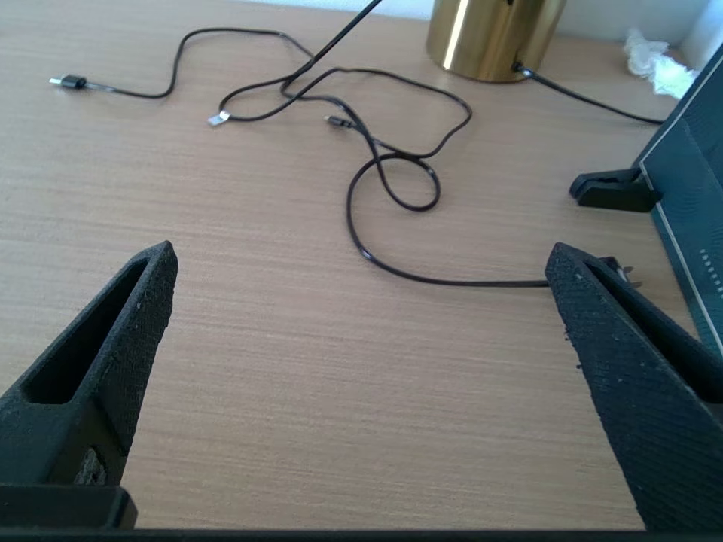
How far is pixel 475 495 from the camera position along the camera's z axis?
25.6cm

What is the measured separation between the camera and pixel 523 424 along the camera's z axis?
283 millimetres

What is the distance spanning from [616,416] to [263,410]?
8.12 inches

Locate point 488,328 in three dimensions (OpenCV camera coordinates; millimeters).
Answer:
(81, 37, 318)

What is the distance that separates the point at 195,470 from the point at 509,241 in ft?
0.852

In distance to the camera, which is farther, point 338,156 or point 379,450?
point 338,156

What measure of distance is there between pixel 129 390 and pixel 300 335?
213mm

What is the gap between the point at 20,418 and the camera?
0.065 meters

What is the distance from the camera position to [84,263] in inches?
12.07

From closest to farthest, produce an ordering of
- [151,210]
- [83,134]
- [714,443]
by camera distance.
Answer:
[714,443], [151,210], [83,134]

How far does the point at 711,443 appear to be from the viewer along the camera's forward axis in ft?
0.238

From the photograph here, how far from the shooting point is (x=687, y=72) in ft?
1.581

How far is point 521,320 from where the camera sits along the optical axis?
32.5 cm

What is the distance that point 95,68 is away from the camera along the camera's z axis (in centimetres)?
43.1

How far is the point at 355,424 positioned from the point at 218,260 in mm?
141

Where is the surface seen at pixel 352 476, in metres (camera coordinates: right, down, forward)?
(-0.005, 0.107, 0.252)

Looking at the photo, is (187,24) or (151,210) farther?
(187,24)

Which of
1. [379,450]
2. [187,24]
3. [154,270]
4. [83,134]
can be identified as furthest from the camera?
[187,24]

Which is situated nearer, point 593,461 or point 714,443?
point 714,443

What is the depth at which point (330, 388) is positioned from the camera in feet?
0.917

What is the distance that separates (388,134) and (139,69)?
239mm

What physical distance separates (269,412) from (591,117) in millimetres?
395

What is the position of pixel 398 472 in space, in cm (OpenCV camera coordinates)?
(1.9, 10.6, 25.7)
